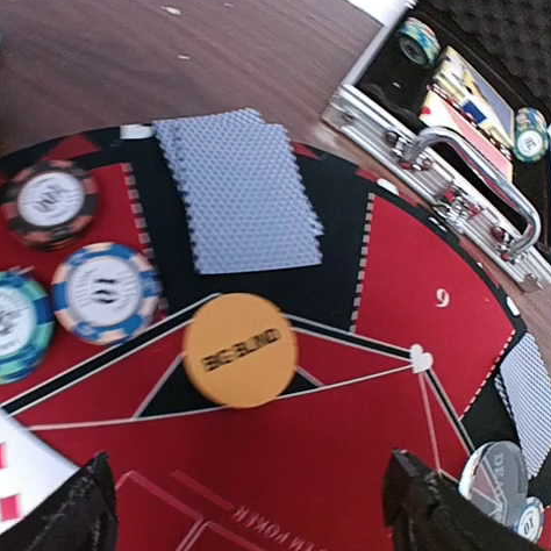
Operator: How far do I shift left or right to line up with the orange marker disc at 240,350 in centimeters?
Robot: left 0.5 centimeters
Operator: Distance from the jaw tips to the orange marker disc at 240,350 along the approach axis in centimeters?
Robot: around 7.1 centimeters
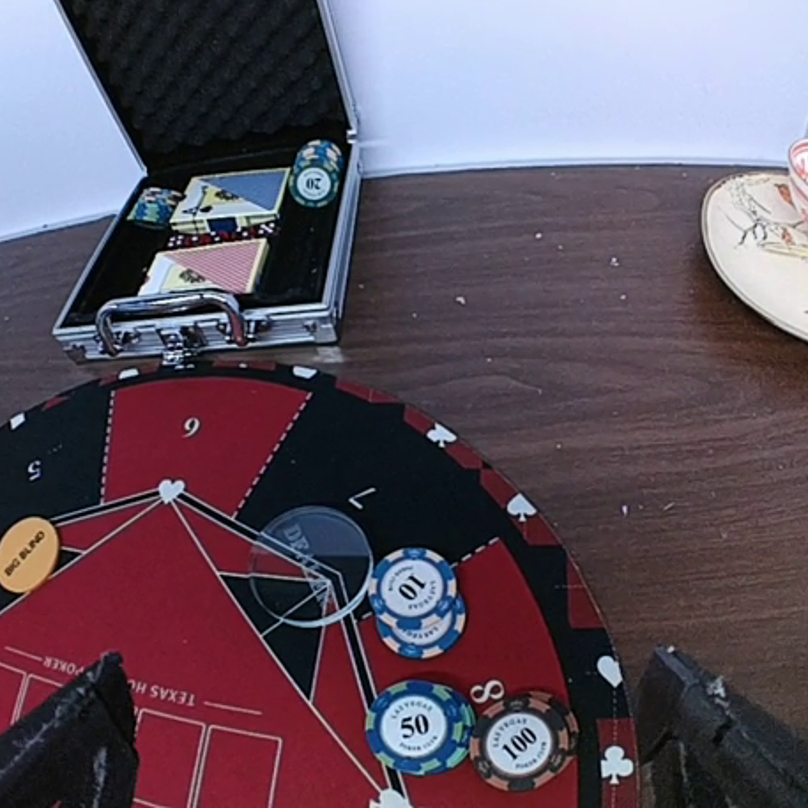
Operator: How far do I shift left or right to line up with the saucer at 771,259 in centimeters?
Robot: right 27.0 centimeters
Operator: Distance from the jaw tips to the saucer at 771,259 along the approach axis in centimeters?
Robot: around 29.6 centimeters
